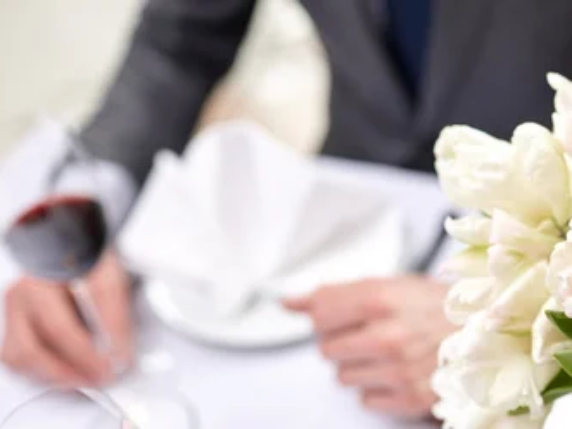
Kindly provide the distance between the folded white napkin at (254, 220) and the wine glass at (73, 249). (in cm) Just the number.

11.8

